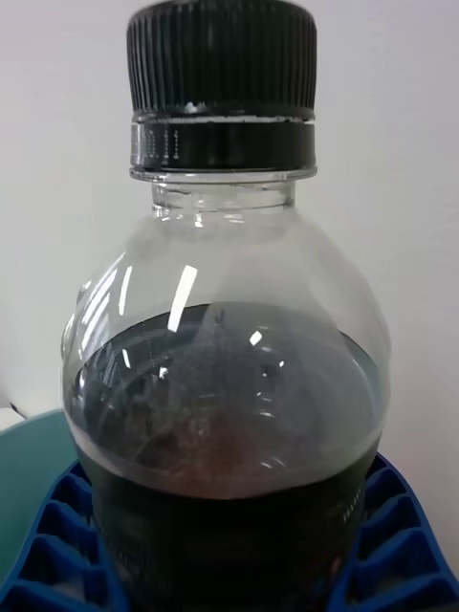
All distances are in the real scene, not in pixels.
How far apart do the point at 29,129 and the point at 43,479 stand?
352mm

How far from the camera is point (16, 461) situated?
0.290m

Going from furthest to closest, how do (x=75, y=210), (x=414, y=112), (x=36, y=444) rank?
(x=75, y=210) → (x=36, y=444) → (x=414, y=112)

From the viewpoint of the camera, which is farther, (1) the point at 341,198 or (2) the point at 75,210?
(2) the point at 75,210

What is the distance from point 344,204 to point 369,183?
2.2 centimetres

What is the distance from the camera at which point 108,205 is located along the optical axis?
0.376 meters

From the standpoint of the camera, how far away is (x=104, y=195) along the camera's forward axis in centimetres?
37.3

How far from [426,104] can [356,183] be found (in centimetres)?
5.9

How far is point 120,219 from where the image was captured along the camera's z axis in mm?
377

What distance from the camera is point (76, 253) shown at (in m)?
0.435

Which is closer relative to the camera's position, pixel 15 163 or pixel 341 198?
pixel 341 198

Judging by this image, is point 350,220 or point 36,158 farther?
point 36,158

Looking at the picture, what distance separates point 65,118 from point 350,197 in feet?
0.930

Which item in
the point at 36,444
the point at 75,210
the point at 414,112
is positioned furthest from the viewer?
the point at 75,210

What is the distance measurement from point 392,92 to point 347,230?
9.0cm

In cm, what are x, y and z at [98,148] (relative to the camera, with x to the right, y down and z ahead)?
(-11.9, -15.1, 35.2)

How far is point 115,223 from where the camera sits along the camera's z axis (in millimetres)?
383

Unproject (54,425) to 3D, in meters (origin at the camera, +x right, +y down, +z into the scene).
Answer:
(-0.142, 0.096, 0.309)

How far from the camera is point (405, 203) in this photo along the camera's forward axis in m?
0.248

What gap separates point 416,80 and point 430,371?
0.195 m

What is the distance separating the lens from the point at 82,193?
38.7 centimetres

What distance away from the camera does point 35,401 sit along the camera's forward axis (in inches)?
25.95

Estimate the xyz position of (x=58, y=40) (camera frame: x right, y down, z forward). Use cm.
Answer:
(-15.0, -24.2, 33.4)
